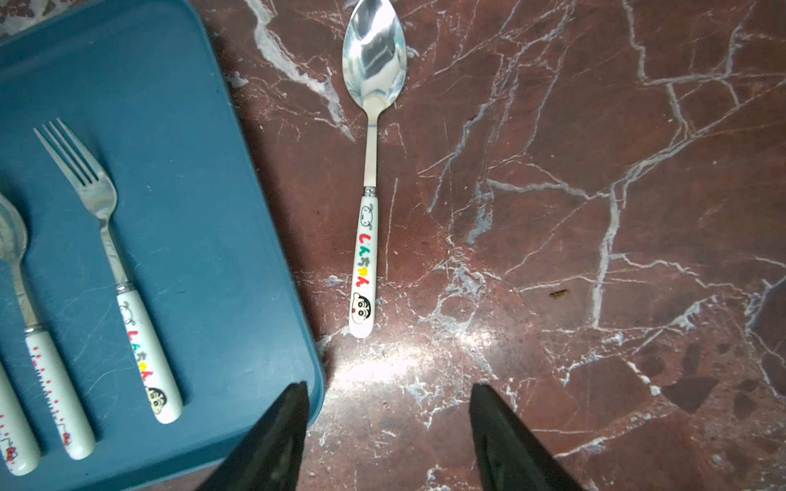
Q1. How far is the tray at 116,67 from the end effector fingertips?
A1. ~0.240 metres

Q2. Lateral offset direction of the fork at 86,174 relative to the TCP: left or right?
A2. Left

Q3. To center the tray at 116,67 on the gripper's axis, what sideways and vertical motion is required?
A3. Left: 0.171 metres; up: 0.102 metres

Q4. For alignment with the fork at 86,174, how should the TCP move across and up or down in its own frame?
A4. Left: 0.191 metres; up: 0.046 metres

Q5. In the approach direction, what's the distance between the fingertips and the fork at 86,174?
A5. ~0.108 metres

